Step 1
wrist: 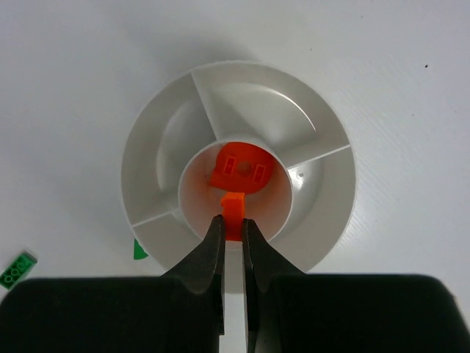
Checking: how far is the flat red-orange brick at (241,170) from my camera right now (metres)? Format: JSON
{"value_m": 0.239}
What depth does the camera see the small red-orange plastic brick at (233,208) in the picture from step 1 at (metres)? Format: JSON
{"value_m": 0.138}
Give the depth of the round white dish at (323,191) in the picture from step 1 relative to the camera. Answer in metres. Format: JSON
{"value_m": 0.256}
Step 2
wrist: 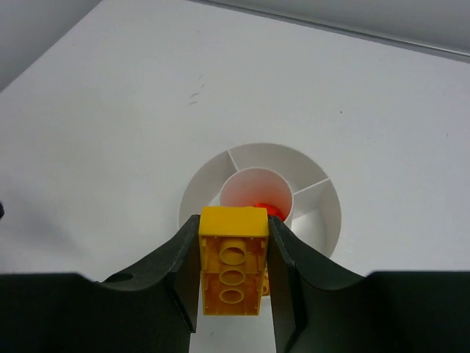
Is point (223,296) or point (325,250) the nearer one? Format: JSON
{"value": "point (223,296)"}
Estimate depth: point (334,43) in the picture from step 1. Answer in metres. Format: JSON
{"value_m": 0.248}
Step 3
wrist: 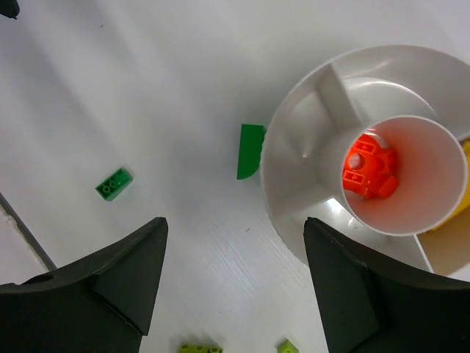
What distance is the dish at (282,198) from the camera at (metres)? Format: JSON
{"value_m": 0.191}
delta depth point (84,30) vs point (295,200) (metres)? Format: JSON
{"value_m": 0.091}
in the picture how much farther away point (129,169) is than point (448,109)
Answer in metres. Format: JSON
{"value_m": 0.107}
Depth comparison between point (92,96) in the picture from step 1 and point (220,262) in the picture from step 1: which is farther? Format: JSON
{"value": "point (92,96) in the picture from step 1"}
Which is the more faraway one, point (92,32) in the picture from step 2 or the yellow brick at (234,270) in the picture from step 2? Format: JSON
{"value": "point (92,32) in the picture from step 2"}
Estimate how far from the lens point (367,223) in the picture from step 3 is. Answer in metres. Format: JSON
{"value_m": 0.150}
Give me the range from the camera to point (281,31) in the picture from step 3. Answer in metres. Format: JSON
{"value_m": 0.256}
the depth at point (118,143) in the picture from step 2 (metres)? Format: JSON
{"value_m": 0.436}
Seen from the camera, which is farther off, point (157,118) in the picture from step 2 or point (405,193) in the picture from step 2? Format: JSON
{"value": "point (157,118) in the picture from step 2"}
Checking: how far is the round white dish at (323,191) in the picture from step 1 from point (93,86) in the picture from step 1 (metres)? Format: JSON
{"value_m": 0.226}
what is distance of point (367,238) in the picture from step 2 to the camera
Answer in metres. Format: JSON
{"value_m": 0.329}
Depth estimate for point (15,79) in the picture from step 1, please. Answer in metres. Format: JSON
{"value_m": 0.258}
